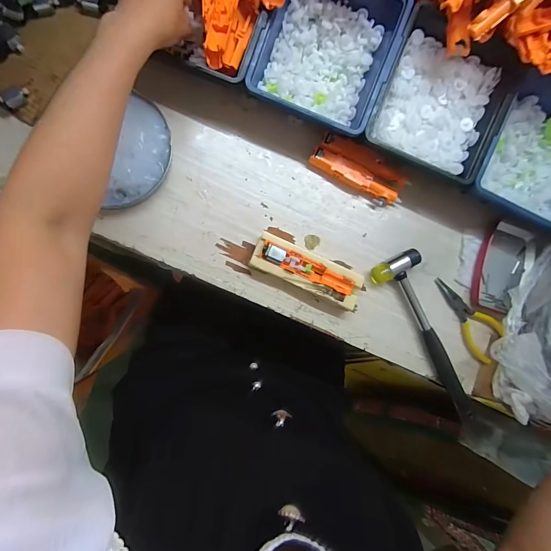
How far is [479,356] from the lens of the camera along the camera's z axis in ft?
1.472

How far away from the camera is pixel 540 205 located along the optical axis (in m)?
0.448

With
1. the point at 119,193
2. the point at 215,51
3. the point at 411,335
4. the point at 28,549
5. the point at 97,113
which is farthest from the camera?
the point at 411,335

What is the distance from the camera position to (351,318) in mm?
422

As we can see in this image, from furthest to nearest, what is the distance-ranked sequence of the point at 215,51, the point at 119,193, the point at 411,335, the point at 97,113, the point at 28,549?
the point at 411,335
the point at 119,193
the point at 215,51
the point at 97,113
the point at 28,549

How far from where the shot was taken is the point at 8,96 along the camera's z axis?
351mm

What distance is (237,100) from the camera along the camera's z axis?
16.63 inches

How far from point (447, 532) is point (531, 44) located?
117.1 centimetres

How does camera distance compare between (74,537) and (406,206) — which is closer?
(74,537)

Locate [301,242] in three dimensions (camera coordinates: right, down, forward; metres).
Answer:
(0.032, -0.042, 0.418)

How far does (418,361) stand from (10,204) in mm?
459

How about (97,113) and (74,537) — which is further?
(97,113)

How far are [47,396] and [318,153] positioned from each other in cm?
37.3

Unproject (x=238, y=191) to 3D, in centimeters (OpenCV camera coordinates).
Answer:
(-4.8, -10.5, 40.8)

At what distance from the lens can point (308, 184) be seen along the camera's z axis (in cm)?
42.6

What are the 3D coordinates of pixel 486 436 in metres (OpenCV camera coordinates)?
(0.327, 0.251, 0.519)

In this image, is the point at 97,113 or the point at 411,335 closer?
the point at 97,113

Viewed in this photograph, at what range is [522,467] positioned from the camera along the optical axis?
0.474 metres

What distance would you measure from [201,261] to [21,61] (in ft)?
1.012

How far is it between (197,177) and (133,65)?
13.9cm

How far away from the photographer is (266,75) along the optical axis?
1.279 ft

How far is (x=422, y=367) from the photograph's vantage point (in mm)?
435

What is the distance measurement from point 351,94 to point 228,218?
21.3 centimetres
